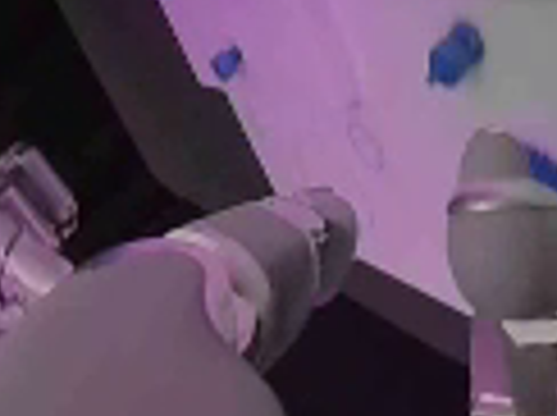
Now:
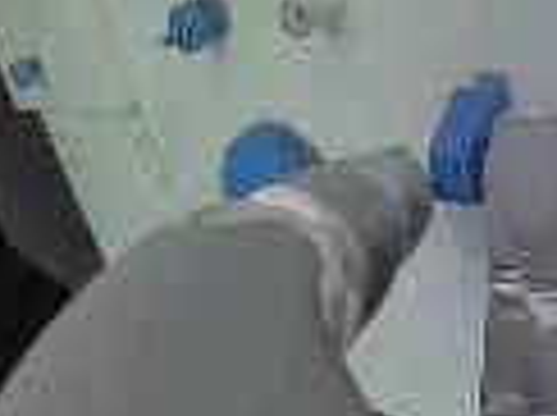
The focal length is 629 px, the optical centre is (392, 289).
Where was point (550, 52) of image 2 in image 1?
out of view
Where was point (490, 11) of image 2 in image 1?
out of view
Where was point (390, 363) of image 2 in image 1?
out of view
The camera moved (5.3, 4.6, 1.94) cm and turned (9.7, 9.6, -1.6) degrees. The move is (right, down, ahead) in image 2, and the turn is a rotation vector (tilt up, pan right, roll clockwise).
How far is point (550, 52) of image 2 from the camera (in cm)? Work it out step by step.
In image 1: out of view, so can't triangulate
Estimated depth ≈ 14.5 cm
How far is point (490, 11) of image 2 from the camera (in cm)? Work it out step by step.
In image 1: out of view, so can't triangulate
Estimated depth ≈ 14.8 cm
